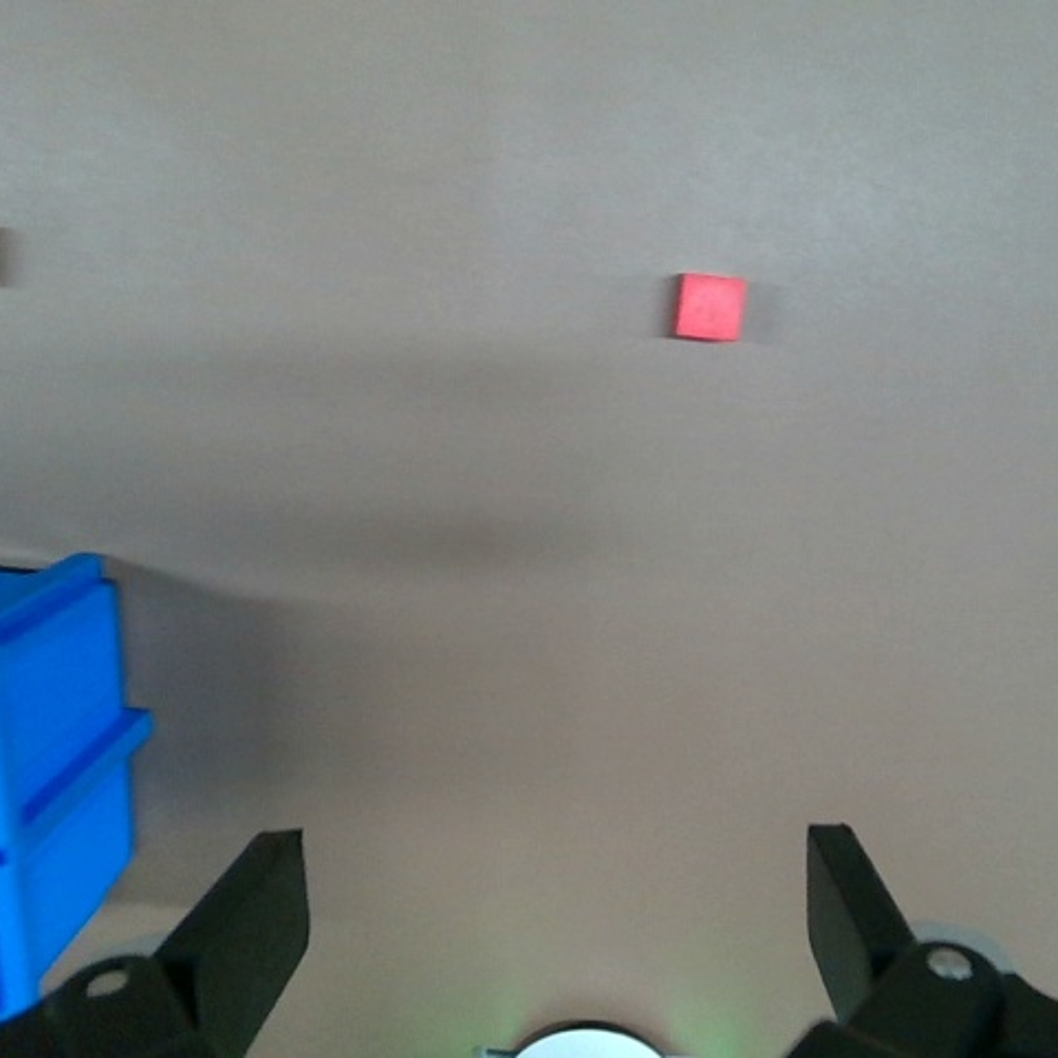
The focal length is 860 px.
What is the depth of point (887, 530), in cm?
55.5
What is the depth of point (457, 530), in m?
0.558
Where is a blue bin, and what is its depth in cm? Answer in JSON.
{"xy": [23, 737], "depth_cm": 47.7}
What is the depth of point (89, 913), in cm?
56.5
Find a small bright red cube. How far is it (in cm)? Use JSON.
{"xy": [713, 298], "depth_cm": 48.7}
